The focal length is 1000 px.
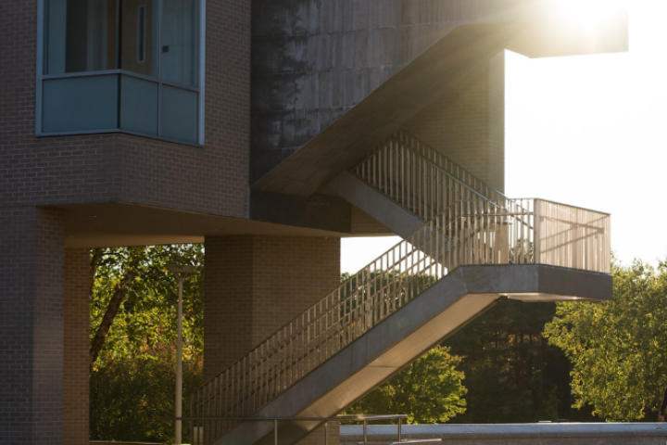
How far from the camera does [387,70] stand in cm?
1709

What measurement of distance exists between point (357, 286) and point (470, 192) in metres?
2.90

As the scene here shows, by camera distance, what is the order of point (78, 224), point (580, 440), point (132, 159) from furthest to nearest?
1. point (580, 440)
2. point (78, 224)
3. point (132, 159)

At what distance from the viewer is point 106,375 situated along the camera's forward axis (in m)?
48.3

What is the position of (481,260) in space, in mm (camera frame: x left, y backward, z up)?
(-2335, -15727, -593)

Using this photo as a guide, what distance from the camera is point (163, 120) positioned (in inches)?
644

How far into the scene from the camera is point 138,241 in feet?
75.7

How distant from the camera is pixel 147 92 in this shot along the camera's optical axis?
1620 centimetres

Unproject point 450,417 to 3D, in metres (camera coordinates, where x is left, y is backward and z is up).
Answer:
(-8.30, -70.50, -13.81)

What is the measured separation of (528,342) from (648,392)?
977 inches

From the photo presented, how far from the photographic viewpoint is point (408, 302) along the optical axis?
16172mm

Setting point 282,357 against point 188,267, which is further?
point 188,267

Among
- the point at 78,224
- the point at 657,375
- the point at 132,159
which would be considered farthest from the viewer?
the point at 657,375

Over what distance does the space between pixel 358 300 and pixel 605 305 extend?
41029 mm

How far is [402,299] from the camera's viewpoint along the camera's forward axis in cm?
1639

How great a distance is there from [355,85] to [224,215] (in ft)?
10.5

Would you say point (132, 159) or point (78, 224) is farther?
point (78, 224)

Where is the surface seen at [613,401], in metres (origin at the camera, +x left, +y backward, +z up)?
(-15.03, -53.38, -9.61)

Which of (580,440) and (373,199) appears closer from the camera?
(373,199)

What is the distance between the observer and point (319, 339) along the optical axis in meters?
17.9

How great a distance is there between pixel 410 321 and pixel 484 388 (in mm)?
58356

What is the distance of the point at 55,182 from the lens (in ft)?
51.5

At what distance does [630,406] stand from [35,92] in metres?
43.6
